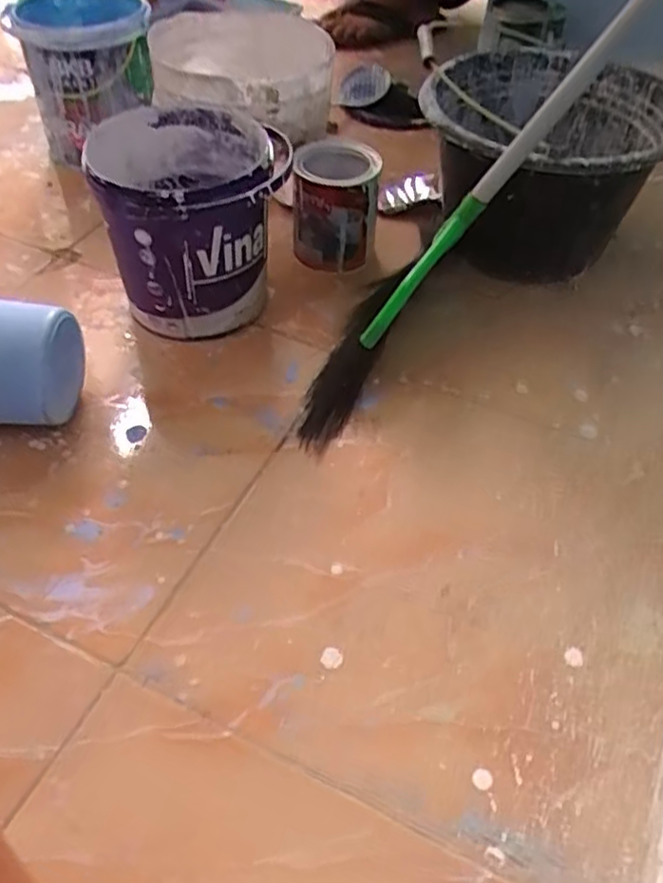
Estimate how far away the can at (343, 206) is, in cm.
85.2
